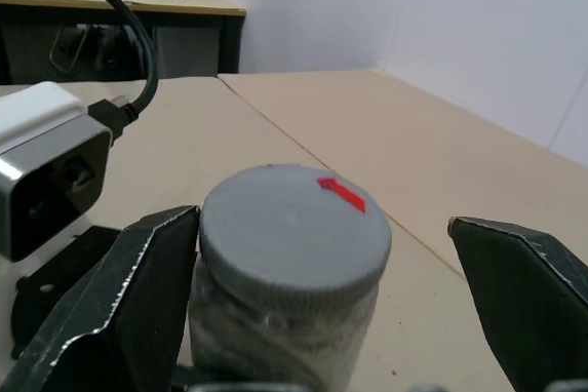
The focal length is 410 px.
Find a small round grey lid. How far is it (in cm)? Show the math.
Pixel: (297, 239)
Edge pixels: (200, 239), (390, 239)
Apparent size = 390 - 200 = 190 px
Real size: about 4.5 cm
Depth = focal length * real size / apparent size = 410 * 4.5 / 190 = 9.7 cm
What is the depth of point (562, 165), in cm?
60.3
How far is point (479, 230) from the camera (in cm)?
8.8
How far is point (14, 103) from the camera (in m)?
0.122
